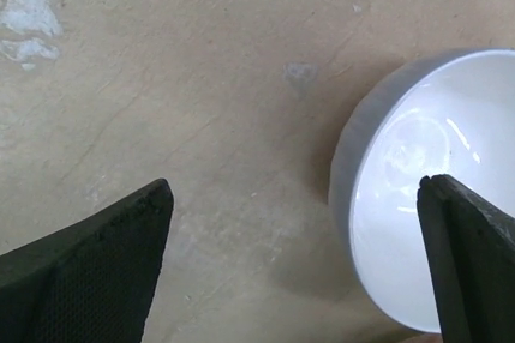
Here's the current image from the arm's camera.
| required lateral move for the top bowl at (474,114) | right |
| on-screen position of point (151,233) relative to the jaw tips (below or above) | below |
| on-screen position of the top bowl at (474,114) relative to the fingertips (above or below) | above |
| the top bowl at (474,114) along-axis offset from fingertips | 8 cm |
